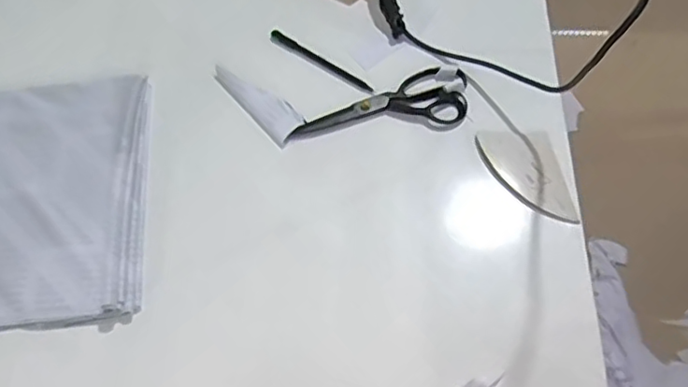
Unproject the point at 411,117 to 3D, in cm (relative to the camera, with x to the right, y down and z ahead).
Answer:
(7.8, -8.7, 71.5)

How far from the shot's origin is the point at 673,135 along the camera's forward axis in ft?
5.917

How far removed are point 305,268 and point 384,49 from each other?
0.995 ft

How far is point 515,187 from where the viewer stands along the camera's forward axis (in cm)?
66.6

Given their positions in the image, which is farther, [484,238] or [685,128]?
[685,128]

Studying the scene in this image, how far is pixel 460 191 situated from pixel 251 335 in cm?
26.7

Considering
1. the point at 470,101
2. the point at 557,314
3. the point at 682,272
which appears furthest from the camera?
the point at 682,272

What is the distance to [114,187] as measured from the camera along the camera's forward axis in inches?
26.30

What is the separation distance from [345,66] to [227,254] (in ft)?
0.910

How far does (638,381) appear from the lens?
4.425ft

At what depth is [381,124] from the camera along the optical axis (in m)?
0.712

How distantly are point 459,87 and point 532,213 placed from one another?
0.182 meters

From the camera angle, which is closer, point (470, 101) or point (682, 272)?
point (470, 101)

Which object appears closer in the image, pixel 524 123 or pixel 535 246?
pixel 535 246

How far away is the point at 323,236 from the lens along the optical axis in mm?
672

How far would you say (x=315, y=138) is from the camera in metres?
0.711

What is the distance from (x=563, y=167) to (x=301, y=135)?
0.292 meters

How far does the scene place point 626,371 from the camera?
135.4cm

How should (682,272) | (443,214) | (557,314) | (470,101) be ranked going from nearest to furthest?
(557,314) → (443,214) → (470,101) → (682,272)

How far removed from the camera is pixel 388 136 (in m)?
0.705

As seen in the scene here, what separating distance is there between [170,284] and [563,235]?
40.9cm

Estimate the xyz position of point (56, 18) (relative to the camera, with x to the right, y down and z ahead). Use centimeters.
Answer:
(-44.4, -27.1, 96.3)

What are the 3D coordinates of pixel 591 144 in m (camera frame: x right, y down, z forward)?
(0.764, -0.152, 1.925)
